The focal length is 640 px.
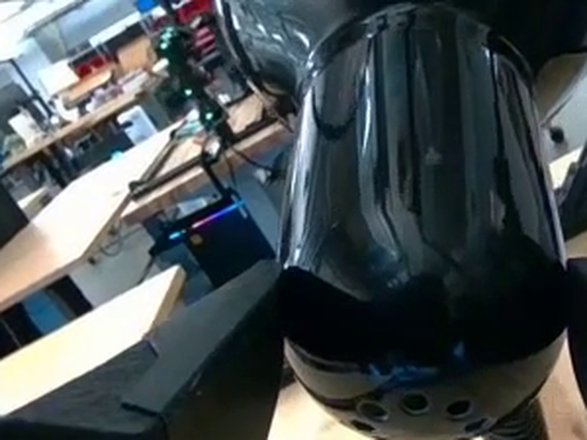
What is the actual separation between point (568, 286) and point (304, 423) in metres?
0.531

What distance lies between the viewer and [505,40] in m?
0.117

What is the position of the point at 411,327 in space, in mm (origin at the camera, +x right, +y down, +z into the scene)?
(17, 16, 92)

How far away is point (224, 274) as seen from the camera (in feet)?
8.024

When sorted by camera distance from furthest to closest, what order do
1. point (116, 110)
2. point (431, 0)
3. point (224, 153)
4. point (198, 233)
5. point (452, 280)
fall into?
point (116, 110) → point (198, 233) → point (224, 153) → point (431, 0) → point (452, 280)

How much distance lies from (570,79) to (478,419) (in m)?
0.076

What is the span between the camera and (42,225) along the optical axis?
2684mm

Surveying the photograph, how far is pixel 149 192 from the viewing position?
2138mm

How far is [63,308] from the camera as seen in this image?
7.168 ft

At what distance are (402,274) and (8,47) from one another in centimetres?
500.8

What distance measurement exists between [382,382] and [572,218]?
1.836 ft

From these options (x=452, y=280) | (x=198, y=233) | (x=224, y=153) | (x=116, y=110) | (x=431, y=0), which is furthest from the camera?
(x=116, y=110)

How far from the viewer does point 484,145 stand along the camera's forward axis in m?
0.100

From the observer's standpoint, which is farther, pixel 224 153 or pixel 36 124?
pixel 36 124

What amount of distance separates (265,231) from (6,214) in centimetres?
124.6

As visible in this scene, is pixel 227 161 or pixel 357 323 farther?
pixel 227 161

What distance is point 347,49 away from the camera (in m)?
0.115

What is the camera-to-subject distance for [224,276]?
8.038 ft

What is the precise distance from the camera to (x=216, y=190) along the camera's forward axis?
2.038 metres

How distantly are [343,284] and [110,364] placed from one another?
0.122ft

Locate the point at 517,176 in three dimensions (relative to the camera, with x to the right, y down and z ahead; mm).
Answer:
(37, -7, 100)

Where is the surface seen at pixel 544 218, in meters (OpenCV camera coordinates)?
(0.041, 0.000, 0.100)
